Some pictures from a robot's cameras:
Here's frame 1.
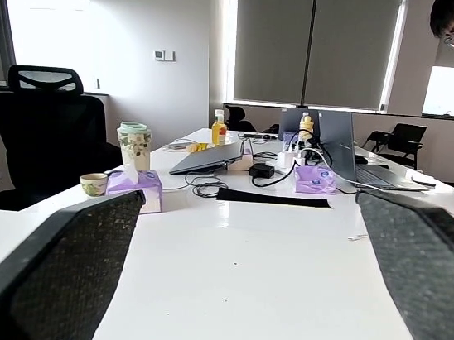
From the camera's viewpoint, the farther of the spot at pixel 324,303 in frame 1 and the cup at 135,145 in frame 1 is the cup at 135,145 in frame 1.
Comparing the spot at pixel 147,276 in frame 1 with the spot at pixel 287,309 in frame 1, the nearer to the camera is the spot at pixel 287,309 in frame 1.
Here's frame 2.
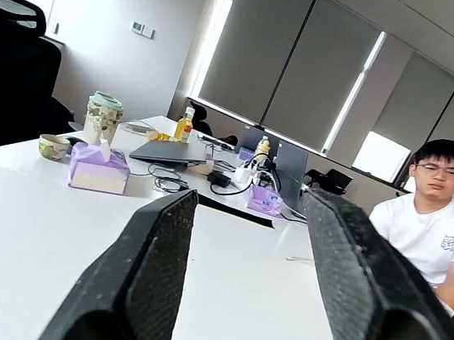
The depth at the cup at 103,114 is 70.5 centimetres.
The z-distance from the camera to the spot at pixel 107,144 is 54.4 centimetres.
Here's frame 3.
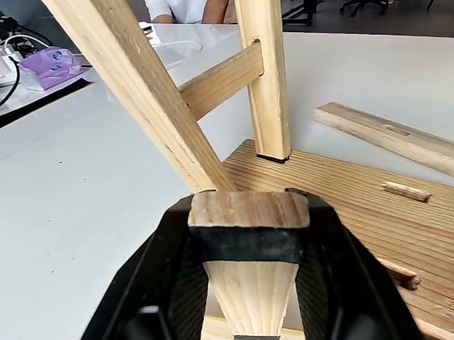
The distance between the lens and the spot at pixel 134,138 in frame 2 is 105.3 centimetres.
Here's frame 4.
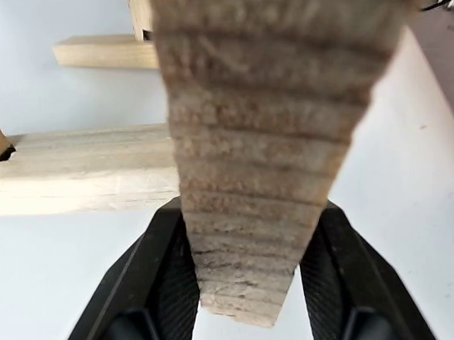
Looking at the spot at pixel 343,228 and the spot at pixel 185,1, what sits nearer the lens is the spot at pixel 185,1.
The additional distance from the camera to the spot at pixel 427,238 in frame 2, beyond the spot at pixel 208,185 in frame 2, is 13.7 centimetres.
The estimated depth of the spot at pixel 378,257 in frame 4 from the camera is 5.8 centimetres.
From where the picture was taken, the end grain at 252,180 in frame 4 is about 5.5 centimetres away.
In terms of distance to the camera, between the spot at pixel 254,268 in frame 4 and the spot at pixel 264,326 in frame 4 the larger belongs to the spot at pixel 264,326 in frame 4.
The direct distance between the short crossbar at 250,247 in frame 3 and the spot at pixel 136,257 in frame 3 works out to 2.9 centimetres.
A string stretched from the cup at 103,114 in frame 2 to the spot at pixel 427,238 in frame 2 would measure 125.1 centimetres.
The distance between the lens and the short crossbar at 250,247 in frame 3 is 6.8 centimetres.
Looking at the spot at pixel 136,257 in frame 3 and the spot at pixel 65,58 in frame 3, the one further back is the spot at pixel 65,58 in frame 3.
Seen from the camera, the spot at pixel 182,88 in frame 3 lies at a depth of 17.6 centimetres.
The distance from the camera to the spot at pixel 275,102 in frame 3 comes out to 24.1 centimetres.
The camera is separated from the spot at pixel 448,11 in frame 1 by 71.4 centimetres.
